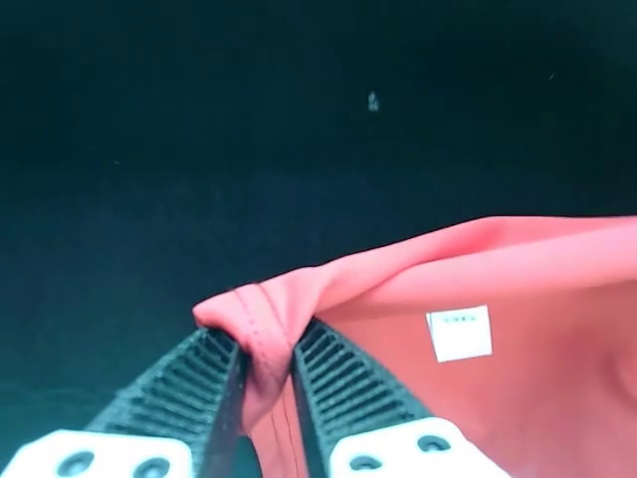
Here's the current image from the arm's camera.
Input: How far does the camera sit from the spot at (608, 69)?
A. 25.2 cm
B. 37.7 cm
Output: A. 25.2 cm
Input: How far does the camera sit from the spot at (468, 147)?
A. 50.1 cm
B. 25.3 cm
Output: B. 25.3 cm
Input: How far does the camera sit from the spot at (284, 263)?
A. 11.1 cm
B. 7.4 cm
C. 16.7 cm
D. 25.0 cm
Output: D. 25.0 cm
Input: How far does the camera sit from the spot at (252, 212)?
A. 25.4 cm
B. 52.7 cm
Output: A. 25.4 cm
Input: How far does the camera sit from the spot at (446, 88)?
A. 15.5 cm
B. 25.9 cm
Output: B. 25.9 cm
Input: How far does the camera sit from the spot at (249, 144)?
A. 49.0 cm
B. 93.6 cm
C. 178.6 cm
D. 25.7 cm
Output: D. 25.7 cm
